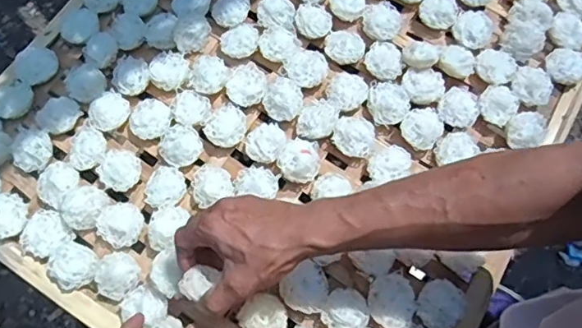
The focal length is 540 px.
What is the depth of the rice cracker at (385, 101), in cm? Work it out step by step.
Edges: (366, 105), (410, 105)
True span ~ 5.2 cm
Span in the image = 410 - 366 = 44 px
Distance = focal length * true span / span in the image = 540 * 5.2 / 44 = 63.8 cm
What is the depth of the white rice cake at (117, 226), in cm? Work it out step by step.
Edges: (95, 225), (145, 225)
True span ~ 5.4 cm
Span in the image = 145 - 95 = 50 px
Distance = focal length * true span / span in the image = 540 * 5.4 / 50 = 58.3 cm
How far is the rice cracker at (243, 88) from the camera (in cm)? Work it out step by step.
Edges: (246, 63), (246, 108)
True span ~ 5.3 cm
Span in the image = 108 - 63 = 45 px
Distance = focal length * true span / span in the image = 540 * 5.3 / 45 = 63.6 cm
